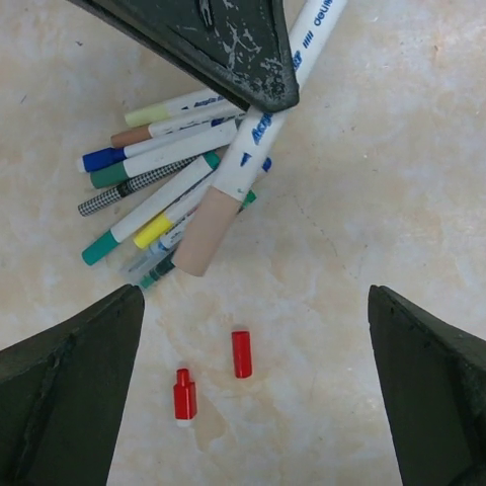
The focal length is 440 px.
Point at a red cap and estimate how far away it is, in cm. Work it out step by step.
Location: (242, 356)
Opposite edges: (240, 331), (243, 377)
Apparent size = √((243 − 240)² + (377 − 331)²) = 46 px
Actual size ≈ 3.2 cm
Depth = focal length × actual size / apparent size = 440 × 3.2 / 46 = 30.6 cm
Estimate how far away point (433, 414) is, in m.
0.094
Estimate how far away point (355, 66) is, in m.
0.278
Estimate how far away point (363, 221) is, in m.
0.282
